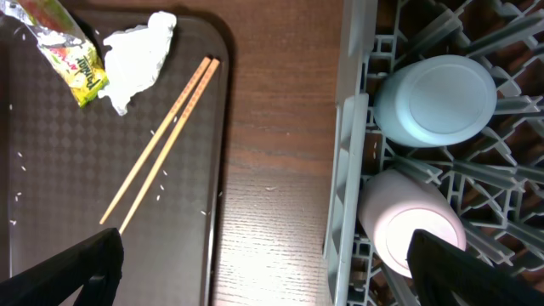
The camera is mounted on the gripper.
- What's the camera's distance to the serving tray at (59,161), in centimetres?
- 34 cm
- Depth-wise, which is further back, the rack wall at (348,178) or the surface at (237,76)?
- the surface at (237,76)
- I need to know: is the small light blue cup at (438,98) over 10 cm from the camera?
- yes
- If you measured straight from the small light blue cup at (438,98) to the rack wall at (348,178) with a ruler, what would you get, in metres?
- 0.08 m
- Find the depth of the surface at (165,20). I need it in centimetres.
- 28 cm
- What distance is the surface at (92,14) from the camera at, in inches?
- 12 in
